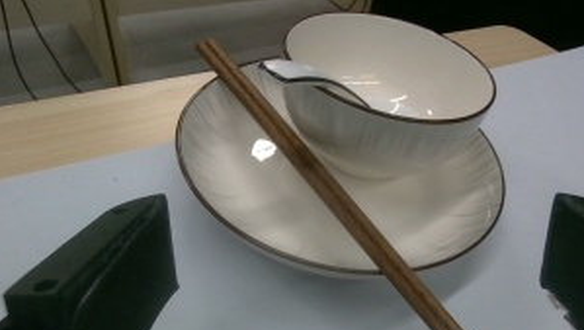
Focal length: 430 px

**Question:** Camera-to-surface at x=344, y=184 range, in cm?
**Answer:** Approximately 24.2cm.

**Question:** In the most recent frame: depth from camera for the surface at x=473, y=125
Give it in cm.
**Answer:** Approximately 19.8cm.

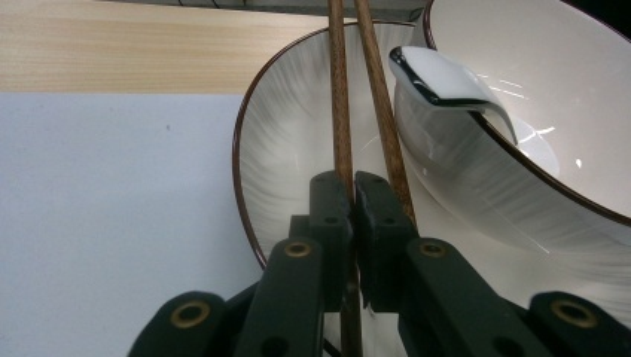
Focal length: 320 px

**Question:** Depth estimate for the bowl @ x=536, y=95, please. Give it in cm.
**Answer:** Approximately 14.7cm.

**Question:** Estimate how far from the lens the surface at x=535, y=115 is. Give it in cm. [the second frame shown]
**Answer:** Approximately 14.8cm.

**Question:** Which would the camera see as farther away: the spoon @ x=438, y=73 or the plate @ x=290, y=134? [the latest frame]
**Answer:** The plate.

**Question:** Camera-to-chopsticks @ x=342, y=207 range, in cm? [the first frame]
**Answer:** Approximately 18.9cm.

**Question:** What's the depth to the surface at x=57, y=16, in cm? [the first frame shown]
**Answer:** Approximately 121.0cm.

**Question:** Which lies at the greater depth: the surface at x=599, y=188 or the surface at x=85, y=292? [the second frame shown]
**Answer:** The surface at x=599, y=188.

